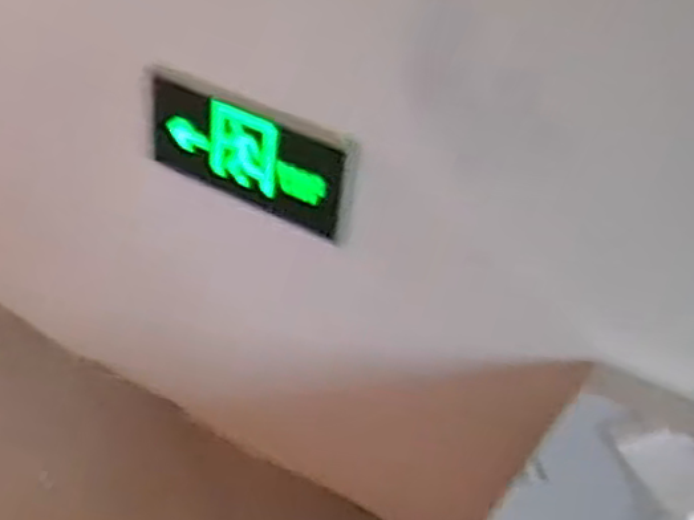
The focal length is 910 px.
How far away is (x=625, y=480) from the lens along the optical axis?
2.980 feet

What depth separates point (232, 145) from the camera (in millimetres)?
1261

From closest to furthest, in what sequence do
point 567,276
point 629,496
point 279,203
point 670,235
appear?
point 629,496, point 670,235, point 567,276, point 279,203

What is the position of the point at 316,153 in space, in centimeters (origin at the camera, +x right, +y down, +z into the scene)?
(-4.0, -14.0, 120.0)

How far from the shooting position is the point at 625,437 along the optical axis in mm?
1005

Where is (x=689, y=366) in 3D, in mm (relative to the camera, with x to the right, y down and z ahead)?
(371, 116, 983)

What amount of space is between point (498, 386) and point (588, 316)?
17.6cm

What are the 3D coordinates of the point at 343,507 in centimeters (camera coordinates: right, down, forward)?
(-0.5, 32.6, 120.5)

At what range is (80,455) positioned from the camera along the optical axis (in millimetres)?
1540

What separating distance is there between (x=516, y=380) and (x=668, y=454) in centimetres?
22.2

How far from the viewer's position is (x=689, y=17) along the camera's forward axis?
100.5cm

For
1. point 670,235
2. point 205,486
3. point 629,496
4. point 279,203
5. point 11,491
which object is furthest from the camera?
point 11,491

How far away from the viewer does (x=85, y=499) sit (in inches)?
58.81

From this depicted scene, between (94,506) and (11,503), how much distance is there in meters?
0.163

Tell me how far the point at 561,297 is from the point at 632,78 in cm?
27.3

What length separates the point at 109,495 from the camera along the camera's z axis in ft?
4.859

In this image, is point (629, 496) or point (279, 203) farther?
point (279, 203)

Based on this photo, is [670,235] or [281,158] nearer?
[670,235]

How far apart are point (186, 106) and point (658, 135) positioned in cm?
67.1

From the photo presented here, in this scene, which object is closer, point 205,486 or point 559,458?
point 559,458

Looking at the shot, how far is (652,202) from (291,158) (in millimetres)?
465

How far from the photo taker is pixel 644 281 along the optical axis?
1.005 meters

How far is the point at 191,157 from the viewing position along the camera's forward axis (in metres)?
1.328
